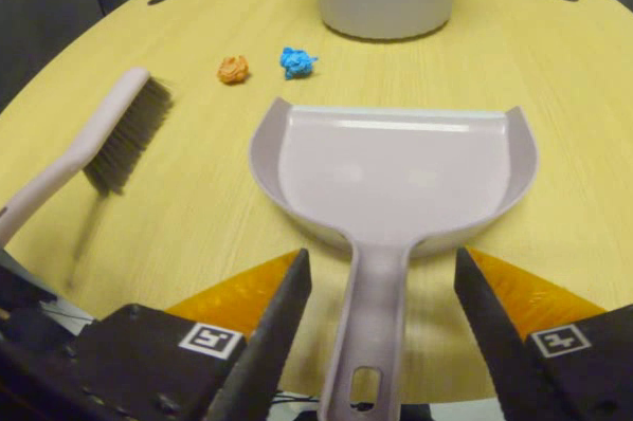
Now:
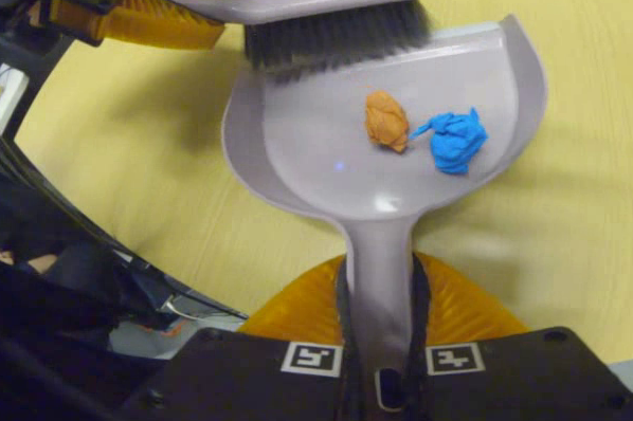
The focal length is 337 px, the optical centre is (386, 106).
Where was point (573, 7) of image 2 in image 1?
[529, 88]
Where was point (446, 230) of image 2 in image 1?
hidden
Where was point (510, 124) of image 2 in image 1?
[502, 194]
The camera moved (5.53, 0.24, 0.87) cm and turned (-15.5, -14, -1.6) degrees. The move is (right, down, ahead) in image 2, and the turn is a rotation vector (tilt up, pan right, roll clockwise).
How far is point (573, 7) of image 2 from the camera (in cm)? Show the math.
Match in image 1: (529, 88)
Lens distortion: too large to triangulate
Depth ≈ 24.9 cm
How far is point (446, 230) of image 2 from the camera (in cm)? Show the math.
Match in image 1: hidden, so can't triangulate
Depth ≈ 16.9 cm
